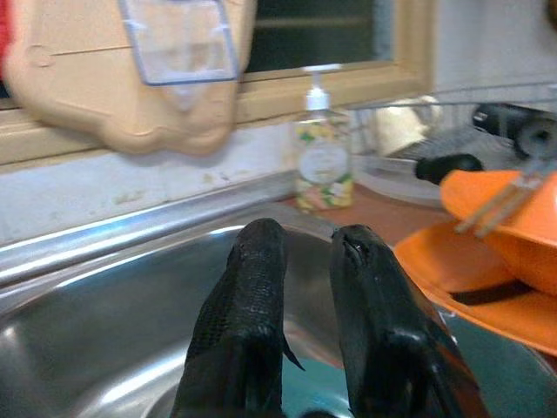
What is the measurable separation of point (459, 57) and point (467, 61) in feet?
0.101

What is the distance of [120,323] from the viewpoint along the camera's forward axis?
15.48 inches

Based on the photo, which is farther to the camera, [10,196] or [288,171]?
[288,171]

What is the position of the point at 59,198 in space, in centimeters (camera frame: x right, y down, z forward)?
(-26.9, -1.1, 42.4)

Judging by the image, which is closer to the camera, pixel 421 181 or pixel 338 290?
pixel 338 290

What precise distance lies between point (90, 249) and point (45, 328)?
9.8cm

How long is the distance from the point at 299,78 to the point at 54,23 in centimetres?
36.9

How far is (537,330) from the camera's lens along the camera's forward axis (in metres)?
0.204

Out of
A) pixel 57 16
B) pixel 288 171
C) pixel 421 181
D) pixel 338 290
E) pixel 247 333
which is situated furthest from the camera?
pixel 288 171

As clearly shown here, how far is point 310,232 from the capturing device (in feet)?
1.338

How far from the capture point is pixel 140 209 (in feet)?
1.559

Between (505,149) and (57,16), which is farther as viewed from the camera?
(505,149)

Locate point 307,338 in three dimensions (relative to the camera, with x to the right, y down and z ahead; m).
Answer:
(0.033, 0.162, 0.436)

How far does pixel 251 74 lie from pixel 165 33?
0.649 feet

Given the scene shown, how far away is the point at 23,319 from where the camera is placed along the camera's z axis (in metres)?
0.333

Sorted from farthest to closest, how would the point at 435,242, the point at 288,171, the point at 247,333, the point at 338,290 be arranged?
the point at 288,171 > the point at 435,242 > the point at 338,290 > the point at 247,333

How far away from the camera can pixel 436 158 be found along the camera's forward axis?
1.445 ft

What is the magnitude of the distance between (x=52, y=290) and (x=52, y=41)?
0.268m

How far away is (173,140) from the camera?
18.24 inches

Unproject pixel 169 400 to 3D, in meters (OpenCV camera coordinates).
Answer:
(-0.095, 0.163, 0.295)

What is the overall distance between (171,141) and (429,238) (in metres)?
0.336

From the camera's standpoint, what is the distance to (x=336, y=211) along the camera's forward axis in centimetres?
47.4

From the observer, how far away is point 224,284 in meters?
0.071
